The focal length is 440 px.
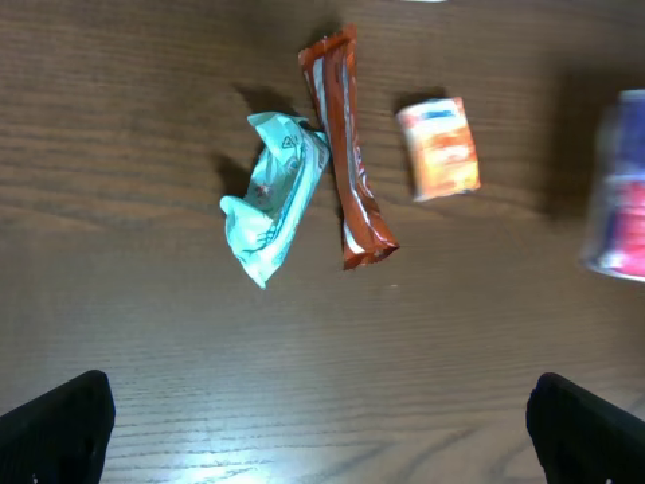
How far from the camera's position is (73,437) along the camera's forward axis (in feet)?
0.275

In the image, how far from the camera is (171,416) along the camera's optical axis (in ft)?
1.015

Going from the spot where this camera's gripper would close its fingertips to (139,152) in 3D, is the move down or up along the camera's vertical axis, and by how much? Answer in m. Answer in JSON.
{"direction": "up", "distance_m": 0.097}

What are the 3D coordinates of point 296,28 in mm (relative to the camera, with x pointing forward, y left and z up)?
(340, 20, 166)

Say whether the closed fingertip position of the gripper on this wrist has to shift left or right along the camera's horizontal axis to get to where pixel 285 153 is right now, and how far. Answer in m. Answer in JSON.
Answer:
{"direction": "left", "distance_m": 0.023}

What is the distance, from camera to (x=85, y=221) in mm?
296

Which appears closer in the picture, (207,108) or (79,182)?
(79,182)

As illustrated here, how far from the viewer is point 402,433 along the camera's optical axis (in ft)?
1.174

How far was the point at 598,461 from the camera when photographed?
74 mm

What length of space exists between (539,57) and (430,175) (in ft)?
0.579

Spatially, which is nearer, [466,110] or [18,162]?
[18,162]

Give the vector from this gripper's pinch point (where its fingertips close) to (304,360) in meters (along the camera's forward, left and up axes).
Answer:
(0.242, 0.012, -0.058)

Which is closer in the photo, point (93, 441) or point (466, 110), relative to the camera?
point (93, 441)

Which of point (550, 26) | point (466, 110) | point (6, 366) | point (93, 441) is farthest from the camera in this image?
point (550, 26)

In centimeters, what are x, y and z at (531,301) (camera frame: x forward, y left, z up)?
(39.6, -19.0, -5.4)

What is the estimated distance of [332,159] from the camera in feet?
1.083

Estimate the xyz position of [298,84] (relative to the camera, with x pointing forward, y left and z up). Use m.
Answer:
(0.340, 0.018, 0.123)

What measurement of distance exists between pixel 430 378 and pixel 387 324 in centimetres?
6.1

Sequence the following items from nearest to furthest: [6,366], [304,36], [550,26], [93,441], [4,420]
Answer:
[4,420] < [93,441] < [6,366] < [304,36] < [550,26]

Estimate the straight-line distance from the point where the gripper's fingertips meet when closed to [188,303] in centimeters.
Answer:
23.9

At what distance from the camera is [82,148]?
296mm

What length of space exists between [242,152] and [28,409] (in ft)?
0.887

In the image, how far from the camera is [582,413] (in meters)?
0.078

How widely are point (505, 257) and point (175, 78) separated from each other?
31.0 centimetres

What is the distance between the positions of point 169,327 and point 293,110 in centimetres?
18.6

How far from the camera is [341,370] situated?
34.5cm

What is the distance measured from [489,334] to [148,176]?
1.010 ft
